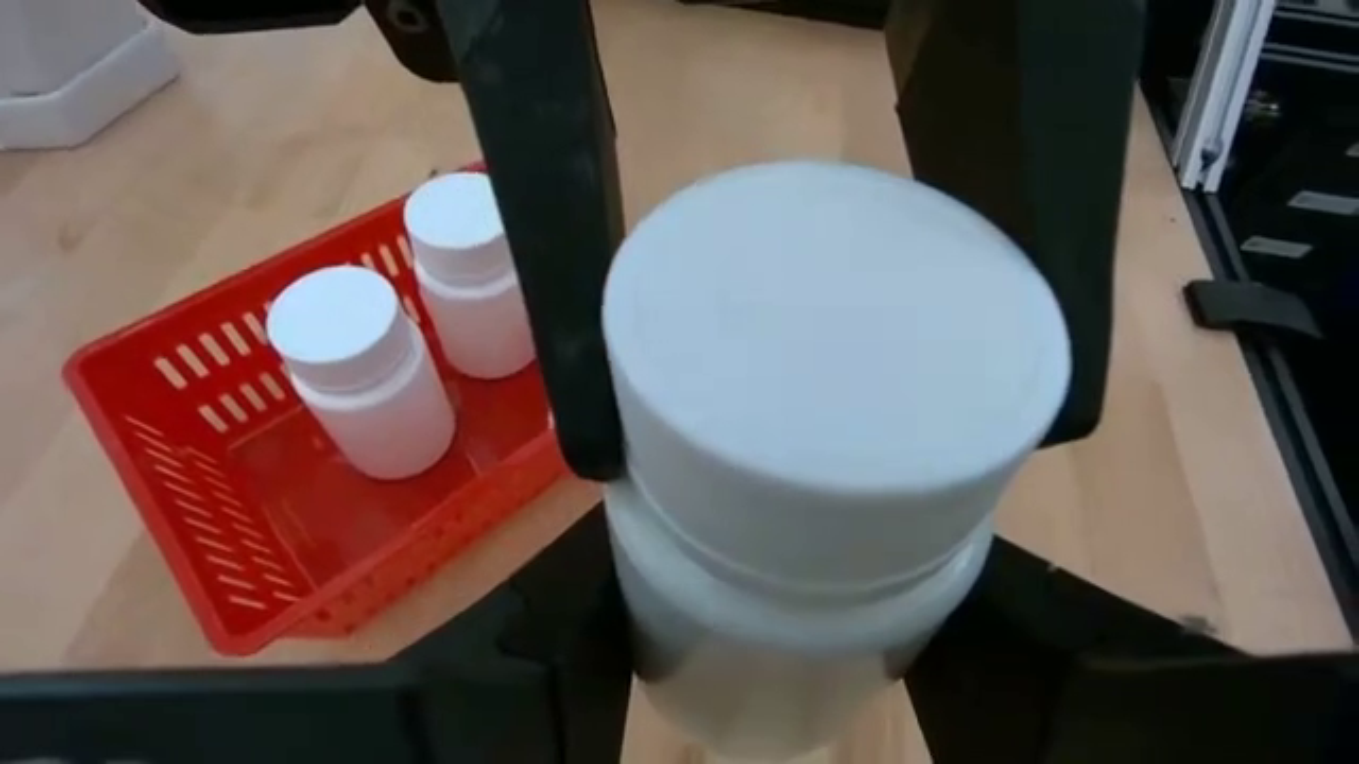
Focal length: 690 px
(1) How wide should I open the fingers to get around the round cap at pixel 336,319?
A. 0.02 m
B. 0.01 m
C. 0.03 m
Solution: C
